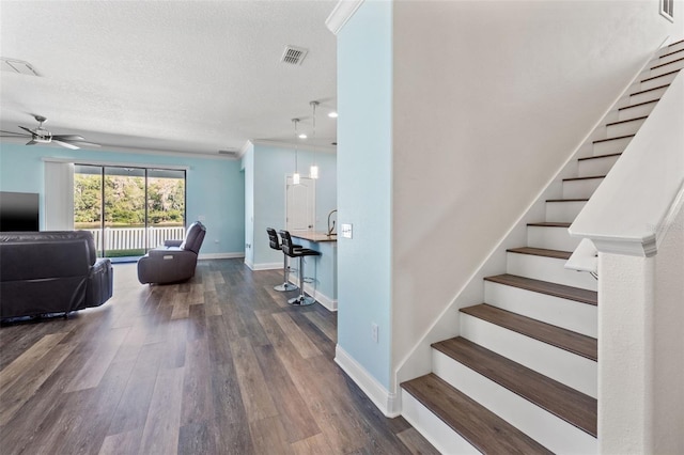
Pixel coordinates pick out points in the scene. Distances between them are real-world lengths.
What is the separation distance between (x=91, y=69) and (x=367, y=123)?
3.42m

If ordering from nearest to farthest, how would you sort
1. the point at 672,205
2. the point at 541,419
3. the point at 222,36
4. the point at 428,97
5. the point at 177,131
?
1. the point at 672,205
2. the point at 541,419
3. the point at 428,97
4. the point at 222,36
5. the point at 177,131

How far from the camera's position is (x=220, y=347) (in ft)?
8.96

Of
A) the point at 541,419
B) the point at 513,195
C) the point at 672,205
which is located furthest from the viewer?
the point at 513,195

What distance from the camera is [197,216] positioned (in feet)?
25.8

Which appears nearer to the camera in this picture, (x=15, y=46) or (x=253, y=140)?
(x=15, y=46)

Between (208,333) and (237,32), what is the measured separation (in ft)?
9.58

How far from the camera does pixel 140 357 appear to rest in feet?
8.34

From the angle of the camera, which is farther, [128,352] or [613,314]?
[128,352]

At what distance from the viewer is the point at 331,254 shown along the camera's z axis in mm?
3844

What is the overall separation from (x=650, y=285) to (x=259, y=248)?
6.33 meters

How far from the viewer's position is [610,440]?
845mm

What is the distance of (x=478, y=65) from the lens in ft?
6.66

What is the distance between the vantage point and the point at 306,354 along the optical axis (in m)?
2.61

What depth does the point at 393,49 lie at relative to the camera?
5.73 feet

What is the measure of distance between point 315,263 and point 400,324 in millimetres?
2644

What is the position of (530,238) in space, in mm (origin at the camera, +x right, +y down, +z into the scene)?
(1466, 87, 2271)

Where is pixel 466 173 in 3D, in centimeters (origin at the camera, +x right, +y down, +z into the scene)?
(85, -37, 200)

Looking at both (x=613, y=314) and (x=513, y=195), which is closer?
(x=613, y=314)

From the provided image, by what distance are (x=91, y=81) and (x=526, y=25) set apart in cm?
471

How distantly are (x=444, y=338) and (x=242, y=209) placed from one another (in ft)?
24.6

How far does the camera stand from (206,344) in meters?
2.80

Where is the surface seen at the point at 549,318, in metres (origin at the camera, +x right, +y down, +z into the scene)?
(1.21, 0.53, 1.70)
